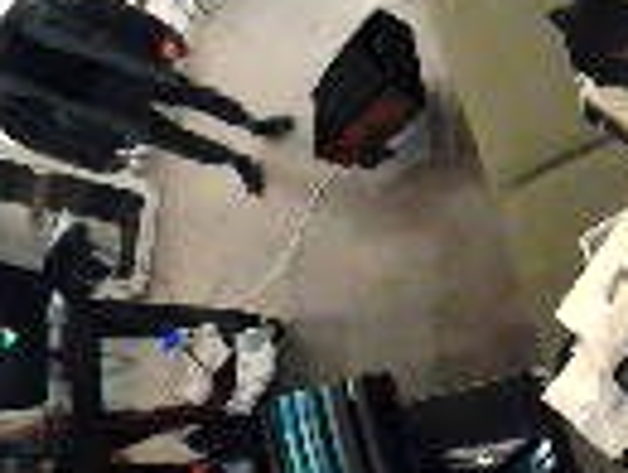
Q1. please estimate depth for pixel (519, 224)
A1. 516 millimeters.

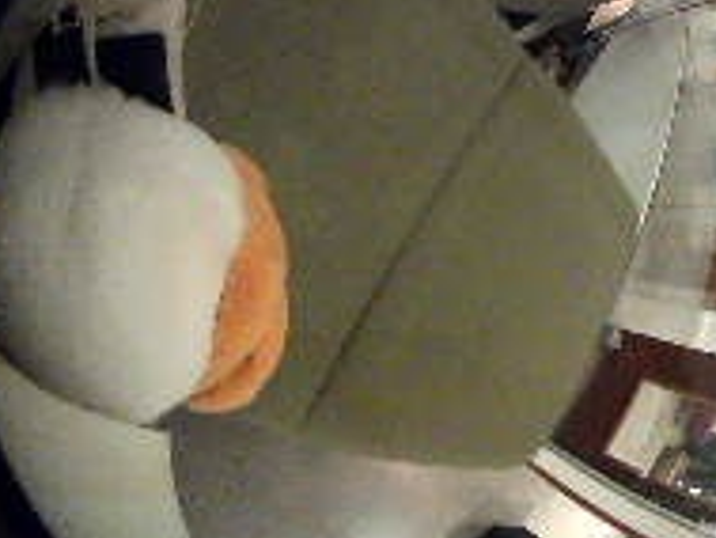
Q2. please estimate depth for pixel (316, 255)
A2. 353 millimeters.

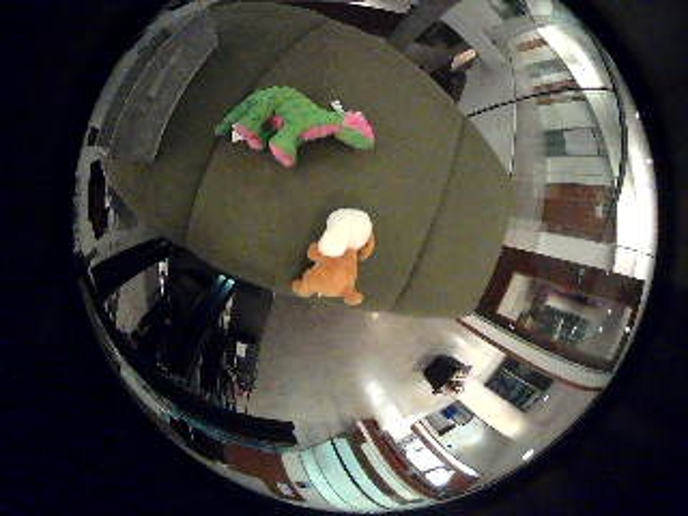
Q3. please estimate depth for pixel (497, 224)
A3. 619 millimeters.

